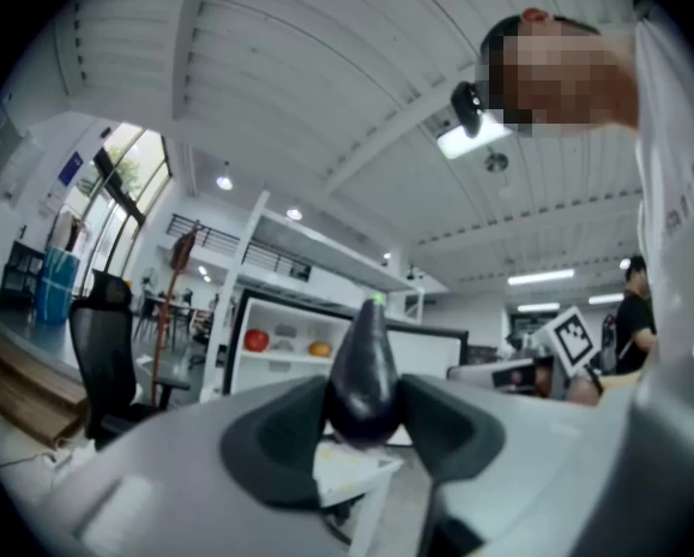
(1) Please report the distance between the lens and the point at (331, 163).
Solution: 1.82 metres
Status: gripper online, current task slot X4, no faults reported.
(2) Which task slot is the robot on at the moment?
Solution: Task slot X4
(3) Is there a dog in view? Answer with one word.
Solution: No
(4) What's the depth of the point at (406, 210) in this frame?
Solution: 2.30 metres
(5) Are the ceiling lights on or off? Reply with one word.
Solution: On
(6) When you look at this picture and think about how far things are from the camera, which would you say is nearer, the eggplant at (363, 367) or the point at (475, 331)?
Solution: The eggplant at (363, 367)
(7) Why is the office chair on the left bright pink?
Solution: The office chair on the left is actually black, not bright pink.
